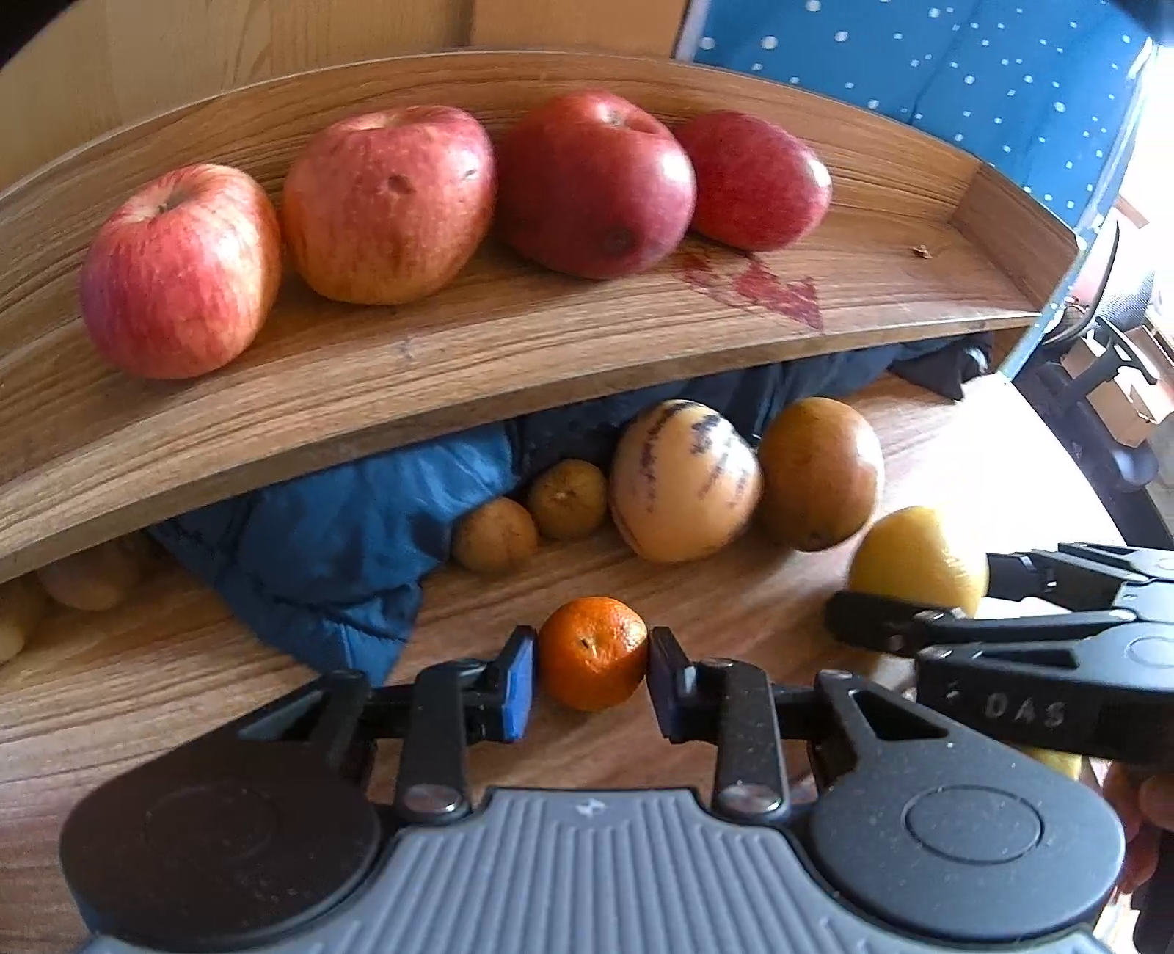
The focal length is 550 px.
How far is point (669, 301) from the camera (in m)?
0.18
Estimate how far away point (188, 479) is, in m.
0.11
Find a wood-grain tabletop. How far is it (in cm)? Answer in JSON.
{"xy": [183, 674], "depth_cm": 14.1}
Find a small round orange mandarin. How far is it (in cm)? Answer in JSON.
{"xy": [593, 652], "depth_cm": 13.3}
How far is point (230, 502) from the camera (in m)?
0.13
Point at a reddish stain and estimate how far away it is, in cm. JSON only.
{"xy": [763, 287], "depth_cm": 19.7}
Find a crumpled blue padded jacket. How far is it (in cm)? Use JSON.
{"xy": [330, 543], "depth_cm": 14.2}
